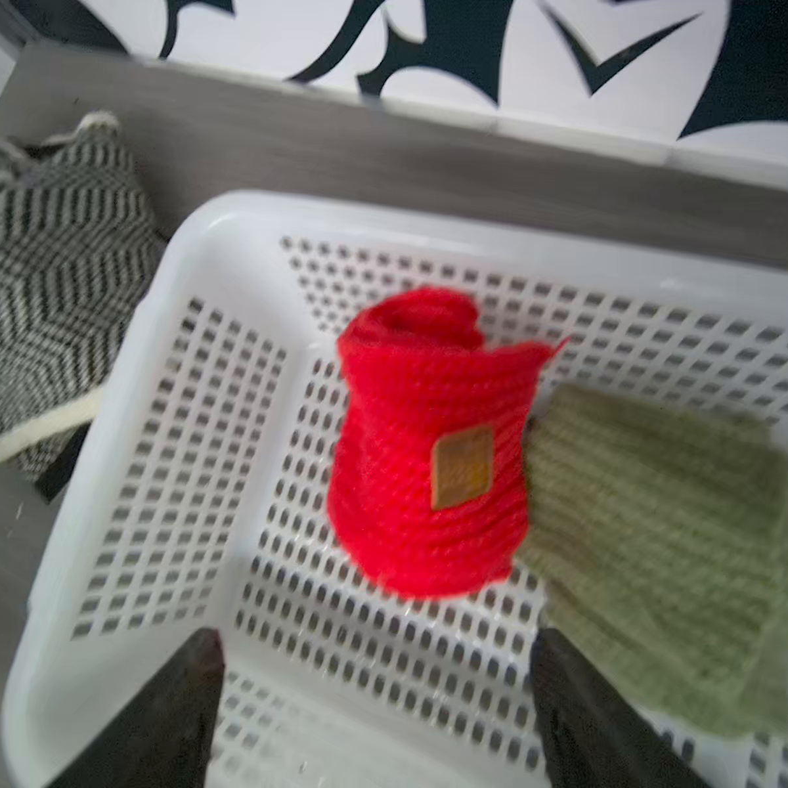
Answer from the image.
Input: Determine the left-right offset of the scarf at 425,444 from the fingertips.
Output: Right by 1.2 centimetres.
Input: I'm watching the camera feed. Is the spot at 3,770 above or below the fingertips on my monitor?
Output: Below.
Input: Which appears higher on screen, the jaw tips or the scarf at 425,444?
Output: The scarf at 425,444.
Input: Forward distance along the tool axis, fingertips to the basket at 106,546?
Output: 9.1 centimetres.
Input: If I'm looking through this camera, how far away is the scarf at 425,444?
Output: 18.7 centimetres.
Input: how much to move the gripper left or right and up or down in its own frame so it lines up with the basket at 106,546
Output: Left by 13.5 centimetres and down by 6.2 centimetres.
